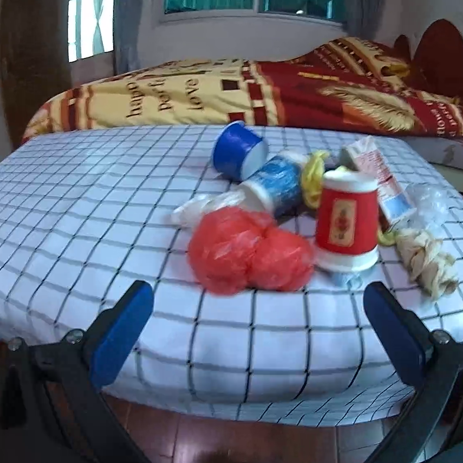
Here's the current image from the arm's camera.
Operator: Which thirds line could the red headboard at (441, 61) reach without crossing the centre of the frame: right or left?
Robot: right
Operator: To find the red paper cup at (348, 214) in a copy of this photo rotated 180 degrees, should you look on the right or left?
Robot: left
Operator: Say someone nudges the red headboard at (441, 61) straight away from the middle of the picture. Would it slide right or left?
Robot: right
